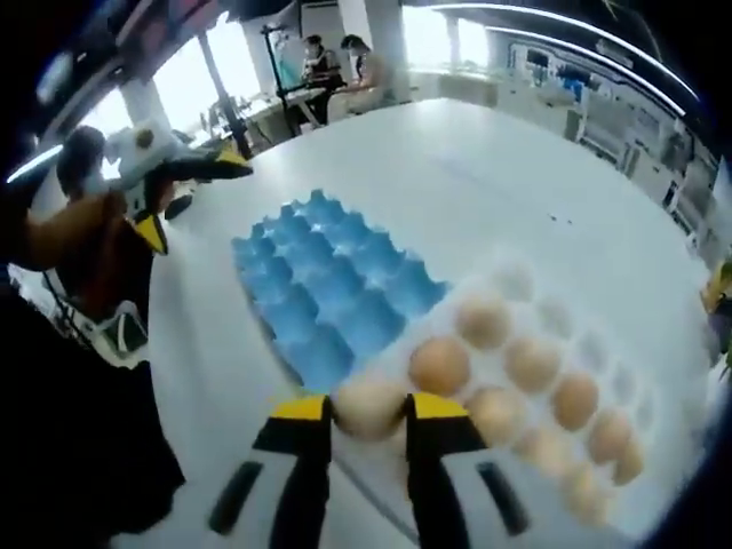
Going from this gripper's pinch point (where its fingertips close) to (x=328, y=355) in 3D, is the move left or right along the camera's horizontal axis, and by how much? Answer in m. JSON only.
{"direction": "left", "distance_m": 0.043}

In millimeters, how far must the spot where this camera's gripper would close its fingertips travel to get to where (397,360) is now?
36

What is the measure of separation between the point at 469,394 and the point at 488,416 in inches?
0.92

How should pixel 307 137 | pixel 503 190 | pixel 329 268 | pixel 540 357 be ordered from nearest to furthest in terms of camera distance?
pixel 540 357
pixel 329 268
pixel 503 190
pixel 307 137

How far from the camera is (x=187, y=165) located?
7.62 inches

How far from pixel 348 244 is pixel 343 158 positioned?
0.967ft

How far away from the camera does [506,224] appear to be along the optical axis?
0.273 m

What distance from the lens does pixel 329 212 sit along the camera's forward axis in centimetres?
29.1

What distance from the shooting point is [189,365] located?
21.0cm

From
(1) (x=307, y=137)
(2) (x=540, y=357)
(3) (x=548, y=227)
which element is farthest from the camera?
(1) (x=307, y=137)

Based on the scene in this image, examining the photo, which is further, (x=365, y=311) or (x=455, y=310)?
(x=365, y=311)

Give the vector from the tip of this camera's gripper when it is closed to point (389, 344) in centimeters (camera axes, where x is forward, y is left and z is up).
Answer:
(4.5, -0.4, 0.9)

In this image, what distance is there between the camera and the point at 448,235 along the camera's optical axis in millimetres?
273

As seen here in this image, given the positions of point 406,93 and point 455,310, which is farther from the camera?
point 406,93

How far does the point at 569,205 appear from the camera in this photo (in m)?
0.288

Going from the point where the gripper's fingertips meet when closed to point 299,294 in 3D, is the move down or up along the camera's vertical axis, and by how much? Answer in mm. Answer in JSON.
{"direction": "up", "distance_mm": 44}

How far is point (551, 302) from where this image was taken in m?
0.171

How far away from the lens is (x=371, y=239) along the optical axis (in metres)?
0.244

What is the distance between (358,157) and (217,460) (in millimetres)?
532

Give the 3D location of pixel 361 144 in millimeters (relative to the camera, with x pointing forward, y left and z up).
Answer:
(487, 16, 315)

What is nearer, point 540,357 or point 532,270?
point 540,357

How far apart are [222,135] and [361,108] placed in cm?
166.9

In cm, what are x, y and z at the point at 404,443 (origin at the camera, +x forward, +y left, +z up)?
(12.8, -2.3, -10.4)

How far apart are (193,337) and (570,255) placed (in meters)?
0.488

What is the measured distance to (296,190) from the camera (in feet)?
1.283

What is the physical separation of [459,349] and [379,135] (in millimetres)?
547

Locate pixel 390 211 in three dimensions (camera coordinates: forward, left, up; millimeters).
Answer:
(314, -29, 96)
